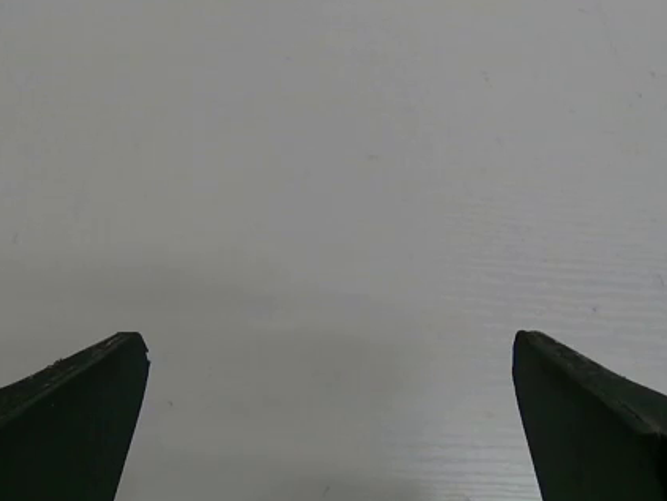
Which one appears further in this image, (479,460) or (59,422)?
(479,460)

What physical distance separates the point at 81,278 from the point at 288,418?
9.8 cm

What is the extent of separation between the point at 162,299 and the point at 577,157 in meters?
0.190

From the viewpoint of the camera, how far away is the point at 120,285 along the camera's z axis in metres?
0.237

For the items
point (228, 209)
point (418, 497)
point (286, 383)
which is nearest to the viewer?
point (418, 497)

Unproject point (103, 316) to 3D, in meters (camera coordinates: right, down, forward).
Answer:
(-0.085, 0.025, 0.229)

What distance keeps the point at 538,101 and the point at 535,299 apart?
0.111 meters

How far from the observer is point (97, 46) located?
31.3 cm

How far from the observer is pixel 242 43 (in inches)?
12.45

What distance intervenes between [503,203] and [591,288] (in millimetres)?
51

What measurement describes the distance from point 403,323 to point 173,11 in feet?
0.696

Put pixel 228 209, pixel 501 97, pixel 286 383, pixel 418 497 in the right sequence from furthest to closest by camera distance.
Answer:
1. pixel 501 97
2. pixel 228 209
3. pixel 286 383
4. pixel 418 497

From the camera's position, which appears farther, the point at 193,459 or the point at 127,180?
the point at 127,180

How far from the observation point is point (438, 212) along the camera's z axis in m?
0.259

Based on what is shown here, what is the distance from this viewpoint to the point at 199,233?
0.251m

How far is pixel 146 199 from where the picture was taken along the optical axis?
26.0 cm

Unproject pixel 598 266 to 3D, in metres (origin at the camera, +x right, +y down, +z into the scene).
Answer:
(0.107, 0.006, 0.246)

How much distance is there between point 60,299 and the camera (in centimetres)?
23.3

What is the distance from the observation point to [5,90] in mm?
294

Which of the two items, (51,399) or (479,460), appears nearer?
(51,399)

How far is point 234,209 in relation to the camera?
258 mm

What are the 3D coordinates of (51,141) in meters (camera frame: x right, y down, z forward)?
(-0.125, -0.048, 0.277)

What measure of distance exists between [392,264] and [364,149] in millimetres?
62
